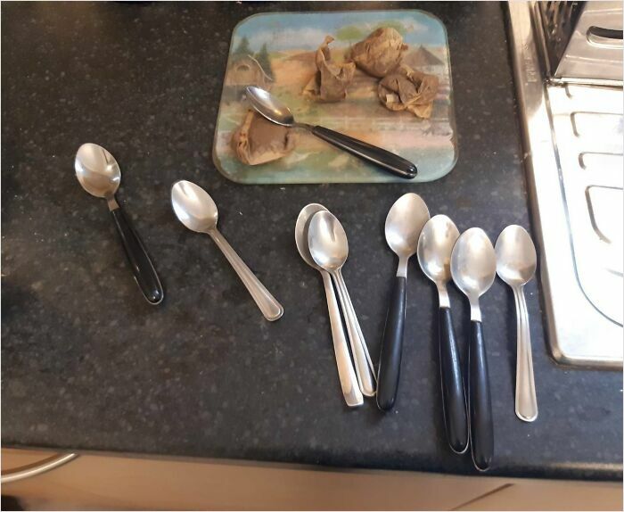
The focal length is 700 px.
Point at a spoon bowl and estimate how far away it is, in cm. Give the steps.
Location: (473, 263)
Opposite edges: (473, 227), (473, 300)
Size in the image = 300 − 227 = 73 px
Actual size ≈ 4.9 cm
Depth = focal length × actual size ÷ size in the image = 700 × 4.9 ÷ 73 = 47.0 cm
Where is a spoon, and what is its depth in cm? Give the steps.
Location: (474, 286)
Opposite edges: (471, 227), (483, 470)
Size in the image = √((483 − 471)² + (470 − 227)²) = 243 px
Actual size ≈ 16.5 cm
Depth = focal length × actual size ÷ size in the image = 700 × 16.5 ÷ 243 = 47.5 cm
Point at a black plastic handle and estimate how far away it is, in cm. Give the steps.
Location: (480, 401)
Opposite edges: (475, 321), (484, 469)
Size in the image = √((484 − 475)² + (469 − 321)²) = 148 px
Actual size ≈ 9.1 cm
Depth = focal length × actual size ÷ size in the image = 700 × 9.1 ÷ 148 = 43.0 cm
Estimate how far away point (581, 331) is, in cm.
46.3
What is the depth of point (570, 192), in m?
0.512
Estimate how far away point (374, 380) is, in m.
0.452
